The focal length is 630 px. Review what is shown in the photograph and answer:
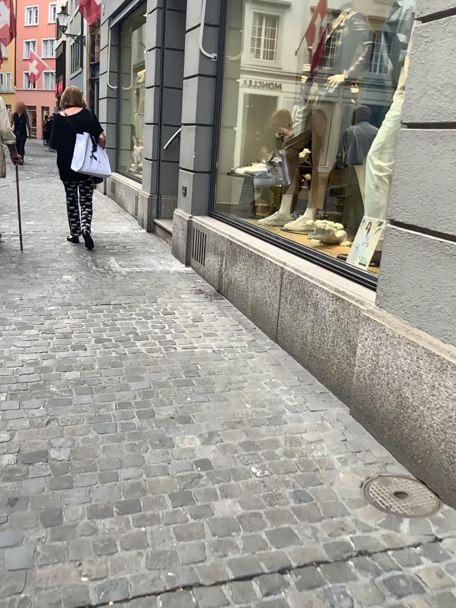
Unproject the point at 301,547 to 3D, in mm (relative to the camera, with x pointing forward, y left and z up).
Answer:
(2027, -238, -790)

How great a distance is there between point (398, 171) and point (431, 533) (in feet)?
4.75

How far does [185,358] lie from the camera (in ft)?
11.8

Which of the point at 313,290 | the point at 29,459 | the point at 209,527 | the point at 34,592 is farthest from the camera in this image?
the point at 313,290

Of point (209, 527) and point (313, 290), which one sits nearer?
point (209, 527)

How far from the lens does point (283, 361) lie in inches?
144

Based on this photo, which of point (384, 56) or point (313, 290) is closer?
point (313, 290)

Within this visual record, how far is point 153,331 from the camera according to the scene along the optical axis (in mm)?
3989

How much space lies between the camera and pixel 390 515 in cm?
224

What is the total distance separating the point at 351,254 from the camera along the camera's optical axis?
3641mm

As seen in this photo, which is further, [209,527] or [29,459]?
[29,459]

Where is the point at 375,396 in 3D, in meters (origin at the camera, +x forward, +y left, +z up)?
(2.82, -0.67, -0.42)

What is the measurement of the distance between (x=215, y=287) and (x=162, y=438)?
7.80ft

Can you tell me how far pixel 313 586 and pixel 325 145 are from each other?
12.4 feet

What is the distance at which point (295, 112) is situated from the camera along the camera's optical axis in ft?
16.2

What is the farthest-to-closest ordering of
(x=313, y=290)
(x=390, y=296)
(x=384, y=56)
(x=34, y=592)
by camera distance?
(x=384, y=56)
(x=313, y=290)
(x=390, y=296)
(x=34, y=592)

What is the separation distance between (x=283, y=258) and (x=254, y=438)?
150 cm

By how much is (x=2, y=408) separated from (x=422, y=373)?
6.08 feet

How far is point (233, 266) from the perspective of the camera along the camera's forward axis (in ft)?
15.0

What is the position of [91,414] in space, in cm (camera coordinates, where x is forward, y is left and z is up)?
(287, 62, -50)

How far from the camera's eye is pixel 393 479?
2435 millimetres

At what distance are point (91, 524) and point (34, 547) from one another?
0.20 meters

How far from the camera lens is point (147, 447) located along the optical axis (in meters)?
2.61
